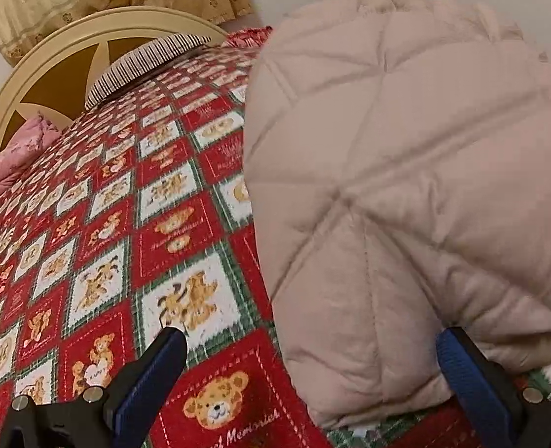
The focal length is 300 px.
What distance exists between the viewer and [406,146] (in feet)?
0.299

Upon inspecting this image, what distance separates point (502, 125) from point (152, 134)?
0.530 m

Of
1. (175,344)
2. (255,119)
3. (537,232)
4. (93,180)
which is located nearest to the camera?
(537,232)

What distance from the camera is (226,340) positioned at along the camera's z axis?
0.559 feet

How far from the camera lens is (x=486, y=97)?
0.286ft

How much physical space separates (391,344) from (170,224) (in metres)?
0.248

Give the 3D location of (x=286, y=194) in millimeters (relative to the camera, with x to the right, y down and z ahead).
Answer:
(4, -12, 122)

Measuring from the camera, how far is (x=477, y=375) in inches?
2.53

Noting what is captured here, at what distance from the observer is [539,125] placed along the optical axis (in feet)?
0.232

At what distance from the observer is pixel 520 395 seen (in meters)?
0.049

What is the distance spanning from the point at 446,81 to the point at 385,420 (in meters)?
0.153

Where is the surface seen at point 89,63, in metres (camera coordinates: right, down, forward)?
(-1.033, -0.875, 1.251)

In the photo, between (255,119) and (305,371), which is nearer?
(305,371)

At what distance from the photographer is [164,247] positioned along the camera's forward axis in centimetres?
26.0

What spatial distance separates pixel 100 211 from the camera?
37.2 centimetres

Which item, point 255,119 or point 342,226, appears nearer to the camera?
point 342,226

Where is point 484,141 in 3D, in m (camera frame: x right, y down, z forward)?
(0.066, -0.028, 0.078)

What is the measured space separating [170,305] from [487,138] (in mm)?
211

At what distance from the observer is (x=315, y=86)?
0.489 ft

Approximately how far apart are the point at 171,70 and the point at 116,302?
1215mm

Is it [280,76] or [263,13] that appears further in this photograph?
[263,13]

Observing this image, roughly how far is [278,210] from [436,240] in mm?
66

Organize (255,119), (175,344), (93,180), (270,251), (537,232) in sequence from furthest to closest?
(93,180) → (255,119) → (270,251) → (175,344) → (537,232)
